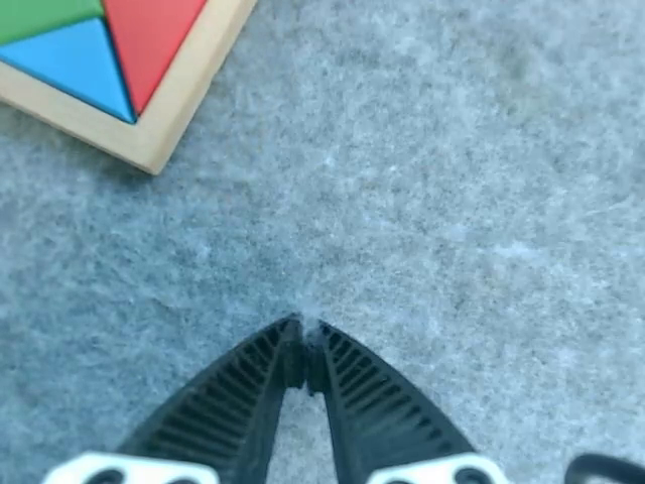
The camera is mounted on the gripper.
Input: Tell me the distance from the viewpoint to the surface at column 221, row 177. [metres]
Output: 0.140 metres
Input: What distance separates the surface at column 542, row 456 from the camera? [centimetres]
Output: 13.3 centimetres
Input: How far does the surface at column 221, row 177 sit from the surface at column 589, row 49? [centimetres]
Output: 12.7 centimetres
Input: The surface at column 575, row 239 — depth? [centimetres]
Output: 14.2 centimetres
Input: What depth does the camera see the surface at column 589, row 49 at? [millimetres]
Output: 150 millimetres
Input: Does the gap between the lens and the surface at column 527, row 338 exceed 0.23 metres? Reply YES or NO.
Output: NO
